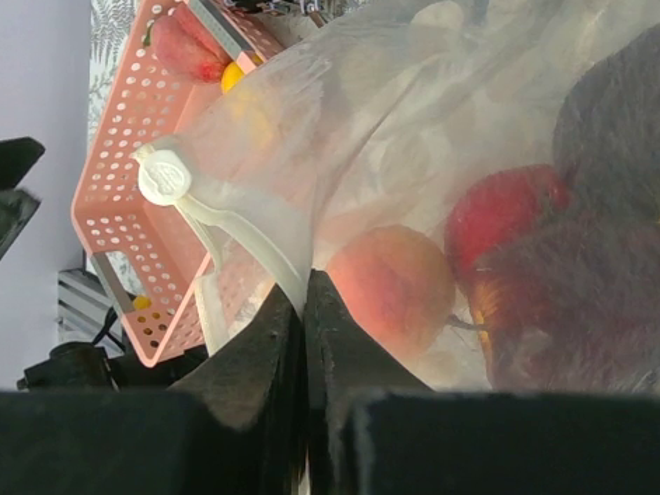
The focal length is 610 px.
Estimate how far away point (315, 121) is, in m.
0.173
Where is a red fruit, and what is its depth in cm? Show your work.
Location: (181, 52)
Opposite edges: (150, 28), (216, 82)
Size in pixels = √((216 − 150)² + (82 − 28)²) = 85 px
Physical size ≈ 7.1 cm
Depth = focal length × physical size / size in pixels = 610 × 7.1 / 85 = 51.0 cm
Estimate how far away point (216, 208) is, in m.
0.142
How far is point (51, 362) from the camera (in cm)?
57.5
